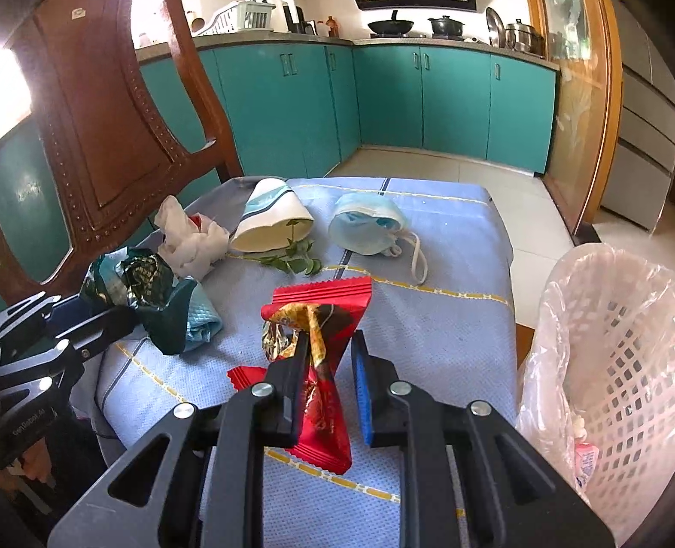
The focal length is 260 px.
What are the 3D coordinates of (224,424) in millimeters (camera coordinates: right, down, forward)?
(-31, 42, 59)

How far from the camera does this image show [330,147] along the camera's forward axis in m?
1.294

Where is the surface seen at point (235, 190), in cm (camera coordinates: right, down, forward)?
(-16.6, -13.8, 39.6)

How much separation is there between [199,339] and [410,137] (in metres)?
1.703

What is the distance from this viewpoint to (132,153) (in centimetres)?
23.0

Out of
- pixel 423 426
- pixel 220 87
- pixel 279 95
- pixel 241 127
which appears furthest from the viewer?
pixel 279 95

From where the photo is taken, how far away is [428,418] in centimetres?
6.4

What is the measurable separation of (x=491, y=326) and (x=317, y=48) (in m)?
1.351

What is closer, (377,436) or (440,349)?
(377,436)

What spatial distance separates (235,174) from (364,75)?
143.0 centimetres

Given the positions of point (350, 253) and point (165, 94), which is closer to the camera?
point (350, 253)

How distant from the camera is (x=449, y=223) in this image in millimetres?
264

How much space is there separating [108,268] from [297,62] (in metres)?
1.141

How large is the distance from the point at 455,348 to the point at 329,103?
1360 millimetres

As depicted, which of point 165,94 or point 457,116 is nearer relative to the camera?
point 165,94

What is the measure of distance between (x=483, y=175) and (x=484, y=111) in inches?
16.02

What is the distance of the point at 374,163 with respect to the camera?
4.834ft

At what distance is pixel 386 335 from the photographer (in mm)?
180

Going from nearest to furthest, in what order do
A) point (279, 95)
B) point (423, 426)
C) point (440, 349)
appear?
point (423, 426), point (440, 349), point (279, 95)

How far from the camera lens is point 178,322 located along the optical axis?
11.9 centimetres

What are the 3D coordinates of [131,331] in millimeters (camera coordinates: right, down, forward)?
(-113, 32, 110)

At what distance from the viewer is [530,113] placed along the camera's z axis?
102.3cm

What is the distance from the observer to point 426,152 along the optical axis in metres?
1.518
